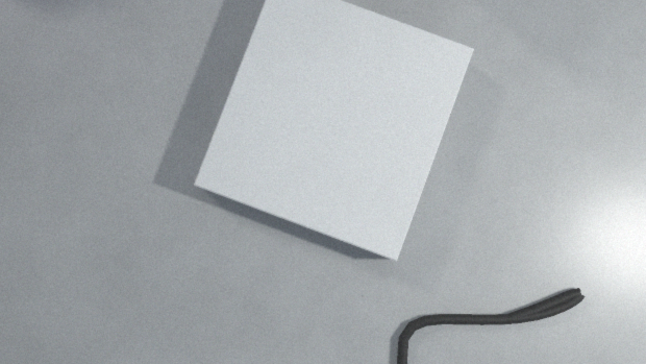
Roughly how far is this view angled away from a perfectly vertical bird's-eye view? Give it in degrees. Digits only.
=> 4
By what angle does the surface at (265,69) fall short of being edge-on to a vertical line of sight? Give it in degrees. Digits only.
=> 90
